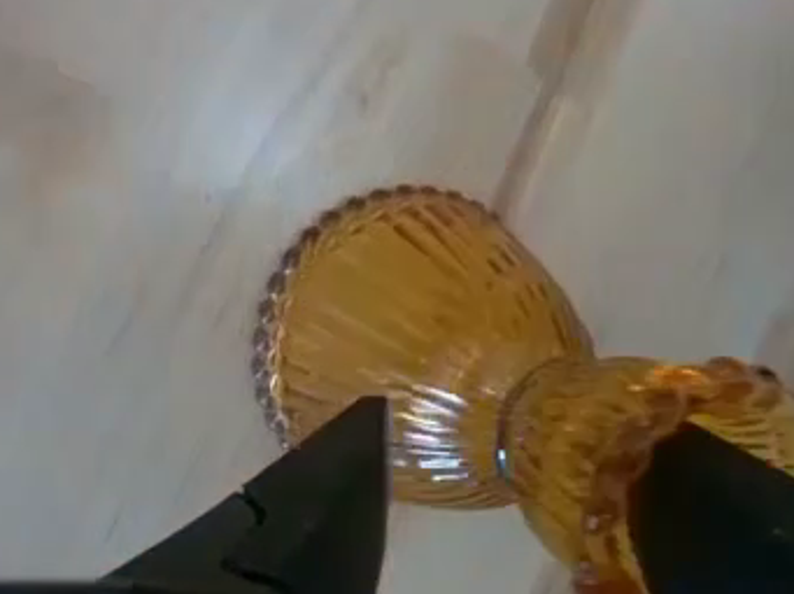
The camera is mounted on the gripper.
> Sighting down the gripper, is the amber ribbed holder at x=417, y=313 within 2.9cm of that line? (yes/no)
Yes.
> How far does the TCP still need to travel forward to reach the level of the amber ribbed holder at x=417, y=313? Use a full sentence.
The forward offset of the amber ribbed holder at x=417, y=313 from the gripper's fingertips along the tool axis is 3.1cm.
